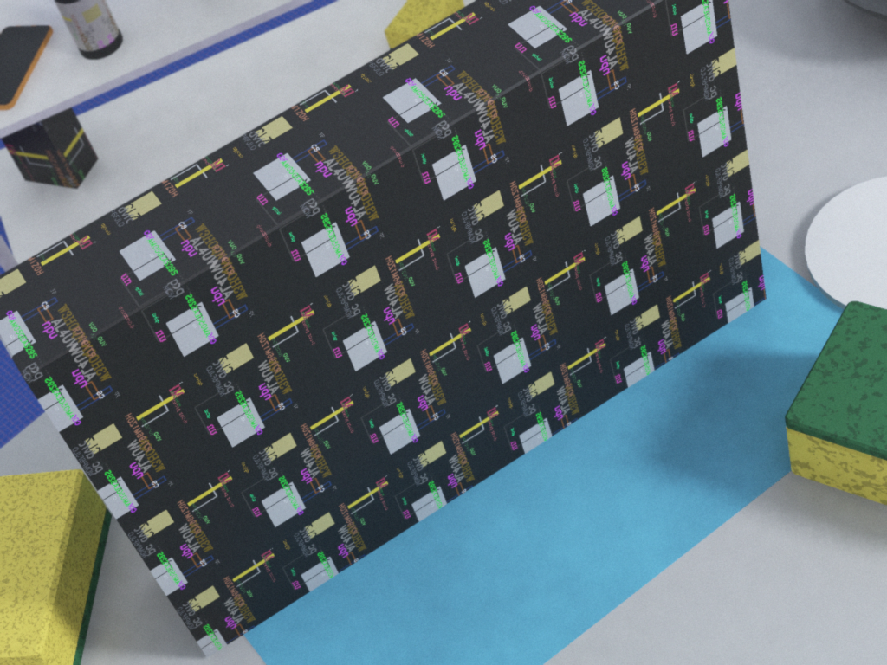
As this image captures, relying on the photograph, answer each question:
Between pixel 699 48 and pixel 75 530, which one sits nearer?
pixel 699 48

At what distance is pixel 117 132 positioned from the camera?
7.952ft

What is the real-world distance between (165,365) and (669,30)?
0.22 meters

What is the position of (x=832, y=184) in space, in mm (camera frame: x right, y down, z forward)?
(184, -70, 817)

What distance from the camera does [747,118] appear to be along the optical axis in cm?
85.8

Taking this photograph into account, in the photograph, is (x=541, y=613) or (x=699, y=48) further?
(x=541, y=613)

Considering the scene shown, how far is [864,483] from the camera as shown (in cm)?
69.3

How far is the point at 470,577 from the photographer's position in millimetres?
721

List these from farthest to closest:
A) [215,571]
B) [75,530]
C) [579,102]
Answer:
[75,530], [215,571], [579,102]

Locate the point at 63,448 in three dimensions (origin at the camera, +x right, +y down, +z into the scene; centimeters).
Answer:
(-18.0, 5.5, 81.9)

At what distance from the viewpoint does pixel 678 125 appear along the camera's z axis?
26.73 inches

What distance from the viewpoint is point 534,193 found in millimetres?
659

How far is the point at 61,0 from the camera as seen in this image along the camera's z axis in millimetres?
2064

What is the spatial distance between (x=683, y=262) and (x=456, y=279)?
118 mm

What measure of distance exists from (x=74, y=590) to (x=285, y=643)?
0.10 m

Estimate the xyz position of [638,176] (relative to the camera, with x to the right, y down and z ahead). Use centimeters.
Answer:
(7.7, -6.2, 68.4)

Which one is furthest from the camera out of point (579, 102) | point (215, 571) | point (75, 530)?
point (75, 530)

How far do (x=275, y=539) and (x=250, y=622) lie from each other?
0.151 feet

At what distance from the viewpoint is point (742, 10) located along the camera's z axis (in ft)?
2.98

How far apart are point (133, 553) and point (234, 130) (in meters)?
1.65

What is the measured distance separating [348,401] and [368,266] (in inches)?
2.56

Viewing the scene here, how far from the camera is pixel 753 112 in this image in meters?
0.86
